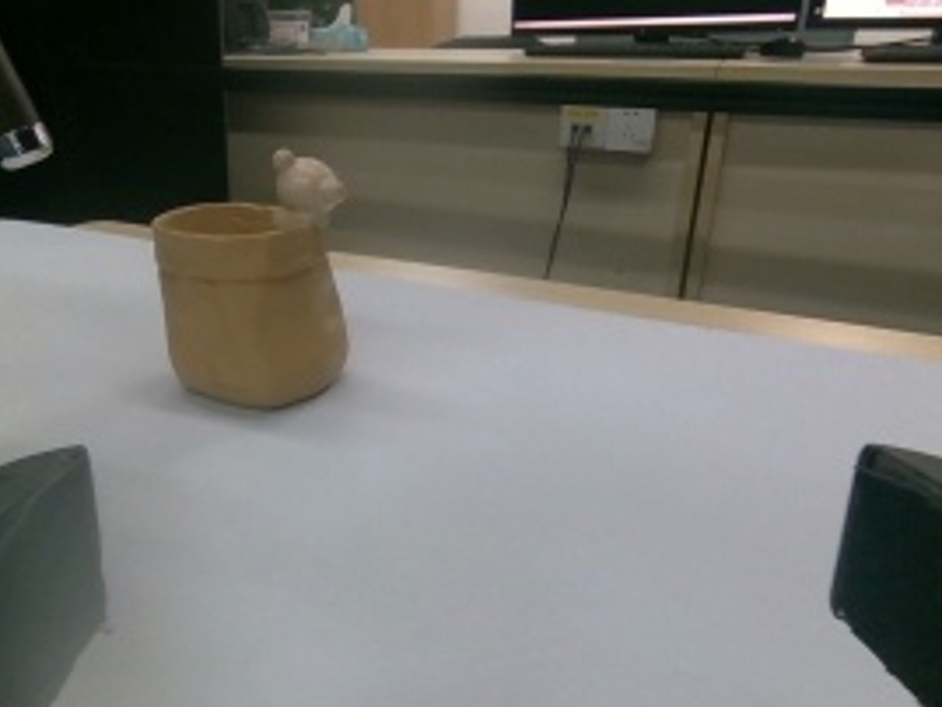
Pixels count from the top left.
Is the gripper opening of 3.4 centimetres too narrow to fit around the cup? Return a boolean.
True
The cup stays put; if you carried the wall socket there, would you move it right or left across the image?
Left.
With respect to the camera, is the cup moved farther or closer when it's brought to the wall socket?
Farther.
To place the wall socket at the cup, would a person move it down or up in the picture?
Down.
